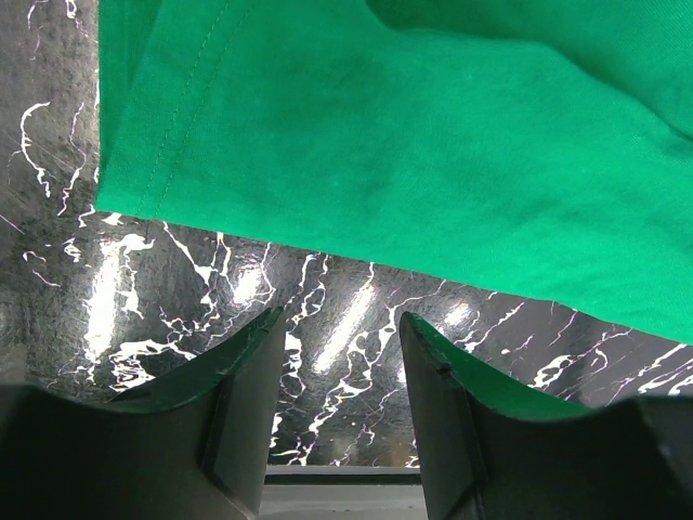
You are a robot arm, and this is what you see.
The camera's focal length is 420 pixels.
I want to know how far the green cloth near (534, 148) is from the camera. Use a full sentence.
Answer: The distance from the camera to the green cloth near (534, 148) is 0.165 m.
